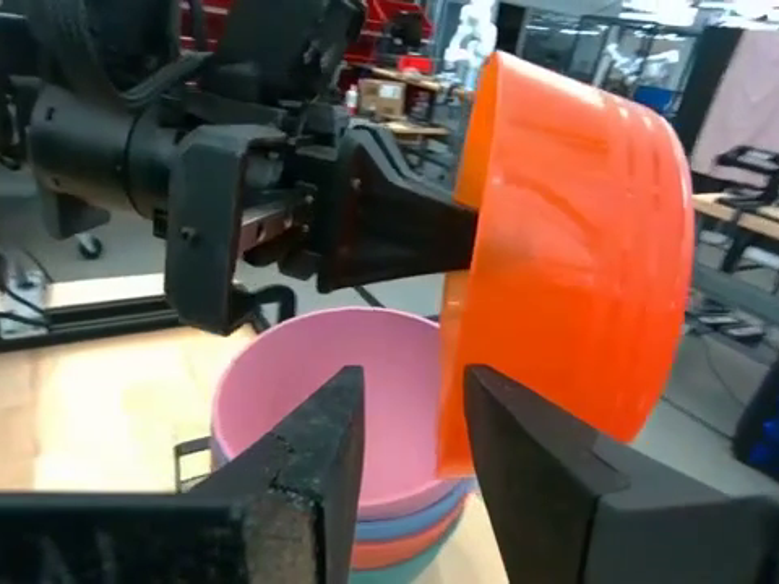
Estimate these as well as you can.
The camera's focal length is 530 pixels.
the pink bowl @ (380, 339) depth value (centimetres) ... 34
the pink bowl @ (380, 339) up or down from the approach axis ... down
